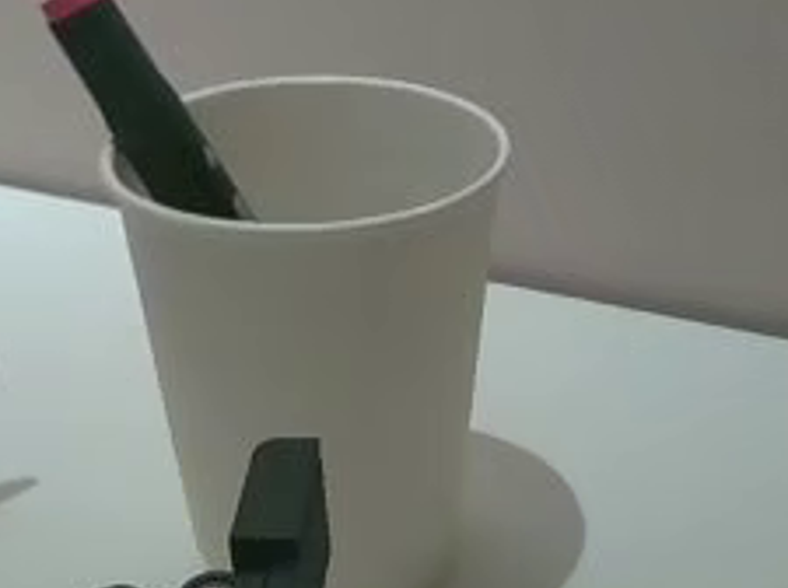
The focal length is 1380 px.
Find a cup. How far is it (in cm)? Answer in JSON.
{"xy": [320, 316], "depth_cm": 27.6}
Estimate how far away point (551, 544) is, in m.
0.358
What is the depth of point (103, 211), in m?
0.546
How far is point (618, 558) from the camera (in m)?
0.354
